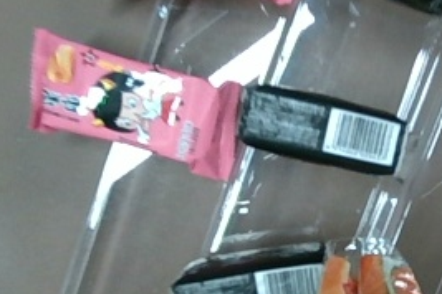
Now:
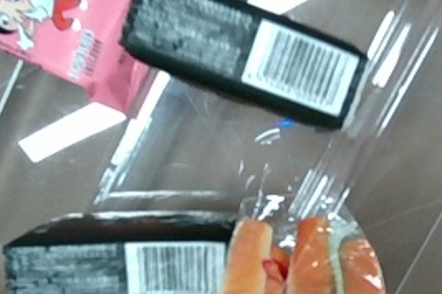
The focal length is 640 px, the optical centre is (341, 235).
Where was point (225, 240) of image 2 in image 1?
[322, 263]
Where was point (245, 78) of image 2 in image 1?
[325, 149]
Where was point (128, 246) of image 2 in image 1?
[256, 275]
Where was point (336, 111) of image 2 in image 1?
[389, 163]
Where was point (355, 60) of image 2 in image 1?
[398, 126]
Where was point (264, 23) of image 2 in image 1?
[333, 110]
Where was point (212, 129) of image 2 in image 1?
[277, 179]
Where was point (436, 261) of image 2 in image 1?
out of view
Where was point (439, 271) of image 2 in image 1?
out of view
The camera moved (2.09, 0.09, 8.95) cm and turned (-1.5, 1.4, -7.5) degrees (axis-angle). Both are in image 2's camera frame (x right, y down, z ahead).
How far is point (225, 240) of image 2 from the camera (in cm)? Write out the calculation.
In image 1: (322, 263)
Lens distortion: small
With the camera's turn undone = (322, 263) rotated by (1.5, -1.4, 7.5) degrees = (304, 243)
Disparity in x = 304 - 225 = 79 px
Pixels from centre = 304 - 341 = -37 px
Depth = (focal length · move right - pixels from centre · move ahead) / disparity = (640 · 2.09 - (-37) · 8.95) / 79 = (1337.6 - (-331.15)) / 79 = 1668.75 / 79 = 21.1 cm
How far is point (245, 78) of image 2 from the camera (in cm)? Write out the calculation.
In image 1: (325, 149)
Lens distortion: small
With the camera's turn undone = (325, 149) rotated by (1.5, -1.4, 7.5) degrees = (322, 129)
Disparity in x = 322 - 245 = 77 px
Pixels from centre = 322 - 341 = -19 px
Depth = (focal length · move right - pixels from centre · move ahead) / disparity = (640 · 2.09 - (-19) · 8.95) / 77 = (1337.6 - (-170.05)) / 77 = 1507.65 / 77 = 19.6 cm
